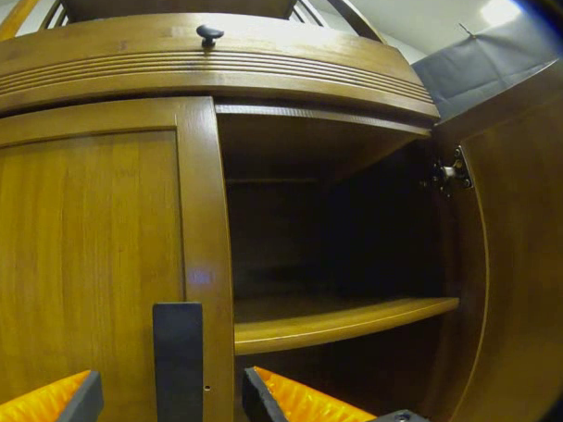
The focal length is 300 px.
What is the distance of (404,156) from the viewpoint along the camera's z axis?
1.273 ft

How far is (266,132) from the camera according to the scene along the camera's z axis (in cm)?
32.1

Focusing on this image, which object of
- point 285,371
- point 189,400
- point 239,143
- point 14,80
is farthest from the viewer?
point 285,371

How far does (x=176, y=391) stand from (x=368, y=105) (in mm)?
336

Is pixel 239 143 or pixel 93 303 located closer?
pixel 93 303

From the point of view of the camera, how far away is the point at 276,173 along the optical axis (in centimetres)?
54.9

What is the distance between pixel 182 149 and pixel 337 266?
1.499ft

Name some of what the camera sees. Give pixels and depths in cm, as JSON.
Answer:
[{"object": "shelf", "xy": [339, 318], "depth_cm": 26.9}, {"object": "dark upright handle", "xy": [177, 380], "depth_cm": 14.2}, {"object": "wooden shoe cabinet", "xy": [172, 65], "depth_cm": 23.4}, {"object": "drawer knob", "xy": [209, 35], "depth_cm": 24.1}]

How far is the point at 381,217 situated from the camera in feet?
1.488

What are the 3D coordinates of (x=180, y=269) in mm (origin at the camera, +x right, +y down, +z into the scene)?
(-70, 47, 194)

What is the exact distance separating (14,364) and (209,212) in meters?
0.211

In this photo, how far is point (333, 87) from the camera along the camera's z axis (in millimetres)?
283

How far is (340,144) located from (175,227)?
0.263 m

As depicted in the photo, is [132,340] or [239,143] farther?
[239,143]

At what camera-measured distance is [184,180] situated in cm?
20.8

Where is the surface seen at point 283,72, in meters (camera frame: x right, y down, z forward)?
(0.014, -0.155, 0.270)

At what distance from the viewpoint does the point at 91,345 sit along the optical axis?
6.19 inches

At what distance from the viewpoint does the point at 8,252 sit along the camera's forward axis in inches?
5.80
